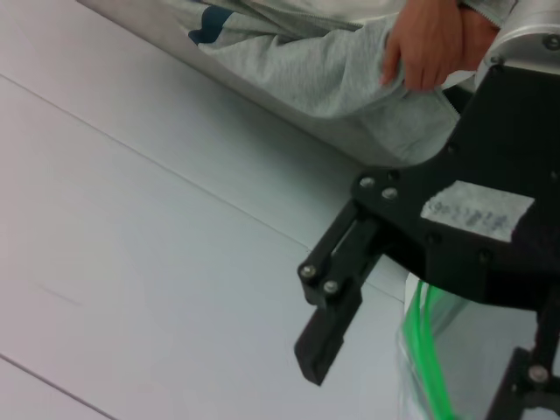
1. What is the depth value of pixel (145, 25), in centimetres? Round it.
109 cm, roughly.
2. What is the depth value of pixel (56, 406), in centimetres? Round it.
45 cm, roughly.
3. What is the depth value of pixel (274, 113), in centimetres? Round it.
110 cm, roughly.
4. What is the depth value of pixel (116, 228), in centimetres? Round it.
64 cm, roughly.
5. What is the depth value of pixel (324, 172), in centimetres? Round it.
100 cm, roughly.
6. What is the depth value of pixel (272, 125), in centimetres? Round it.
105 cm, roughly.
